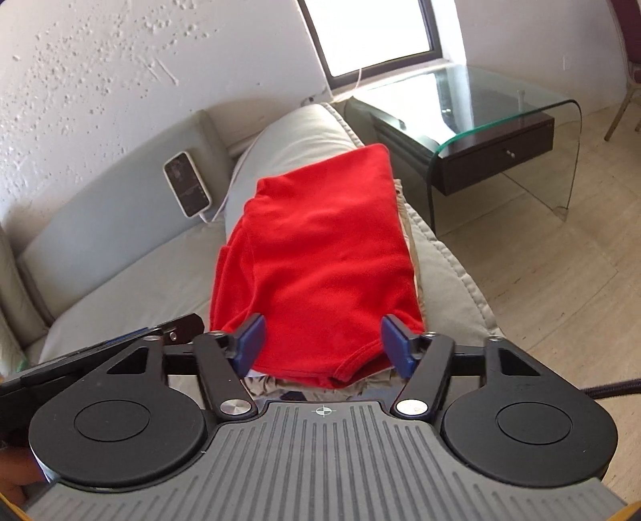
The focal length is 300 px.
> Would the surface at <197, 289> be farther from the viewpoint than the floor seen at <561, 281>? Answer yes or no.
No
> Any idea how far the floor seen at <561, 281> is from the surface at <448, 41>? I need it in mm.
Roughly 878 millimeters in a straight line.
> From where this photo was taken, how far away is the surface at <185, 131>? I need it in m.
Its depth is about 0.647 meters.
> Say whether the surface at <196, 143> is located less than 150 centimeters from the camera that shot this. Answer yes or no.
Yes
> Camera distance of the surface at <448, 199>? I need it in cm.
Close to 97.9 centimeters.
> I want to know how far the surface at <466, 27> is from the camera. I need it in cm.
Looks like 71.8 centimeters.
